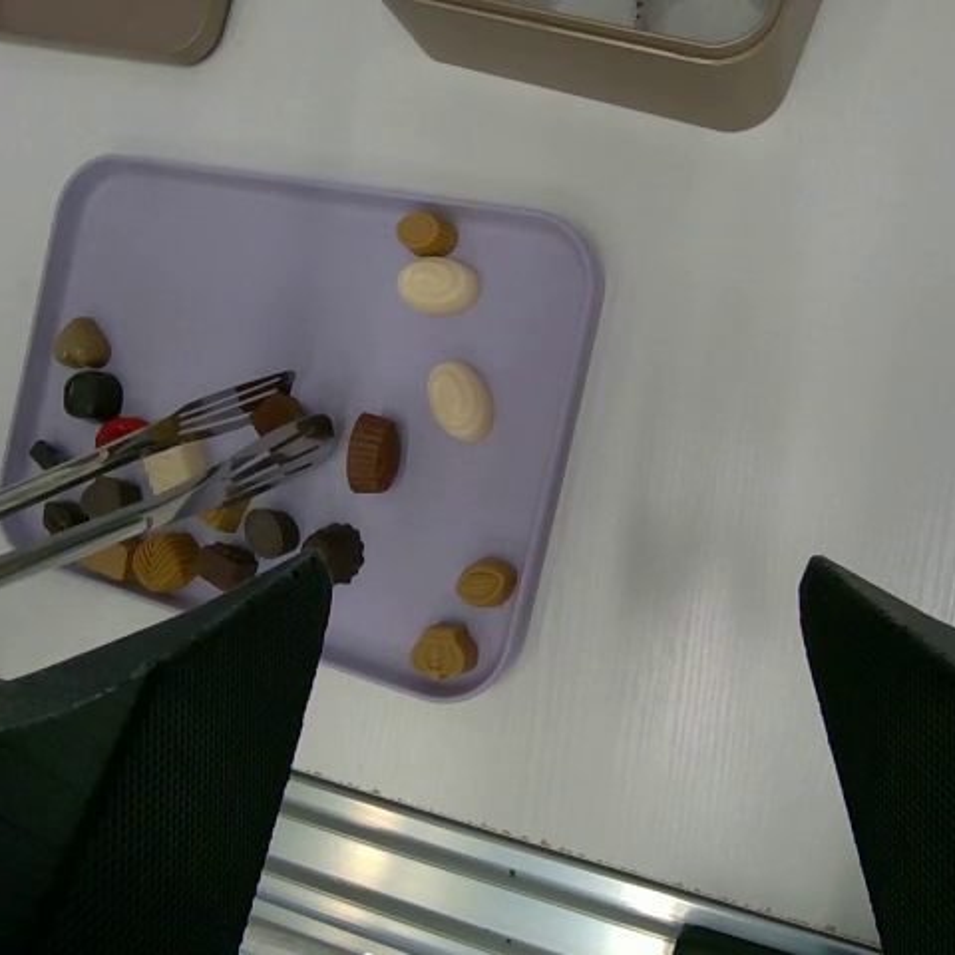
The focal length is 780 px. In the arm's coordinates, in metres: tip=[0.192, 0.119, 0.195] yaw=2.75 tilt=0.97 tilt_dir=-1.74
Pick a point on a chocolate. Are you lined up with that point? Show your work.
Chocolate: at (92, 392)
Where the gripper would land if lowered vertically: (700, 548)
Offset right in the picture ≈ -0.307 m
Offset up in the picture ≈ 0.075 m
Picture right, in the arm's axes = (cos(yaw), sin(yaw)) = (cos(2.75), sin(2.75)) = (-0.924, 0.382)
Picture up, in the arm's axes = (-sin(yaw), cos(yaw)) = (-0.382, -0.924)
Move = offset right × picture right + offset up × picture up = -0.307 × (-0.924, 0.382) + 0.075 × (-0.382, -0.924) = (0.255, -0.187) m
Goal = tip + move = (0.192, 0.119) + (0.255, -0.187) = (0.447, -0.068) m
Length of the move = √(0.255² + (-0.187)²) = 0.316 m
Lined up (within 0.02 m)? 0.316 ≥ 0.02, so no
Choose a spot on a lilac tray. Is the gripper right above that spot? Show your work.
Lilac tray: at (221, 279)
Where the gripper would land if lowered vertically: (700, 548)
Offset right in the picture ≈ -0.242 m
Offset up in the picture ≈ 0.132 m
Picture right, in the arm's axes = (cos(yaw), sin(yaw)) = (cos(2.75), sin(2.75)) = (-0.924, 0.382)
Picture up, in the arm's axes = (-sin(yaw), cos(yaw)) = (-0.382, -0.924)
Move = offset right × picture right + offset up × picture up = -0.242 × (-0.924, 0.382) + 0.132 × (-0.382, -0.924) = (0.173, -0.214) m
Goal = tip + move = (0.192, 0.119) + (0.173, -0.214) = (0.365, -0.095) m
Length of the move = √(0.173² + (-0.214)²) = 0.275 m
Lined up (within 0.02 m)? 0.275 ≥ 0.02, so no
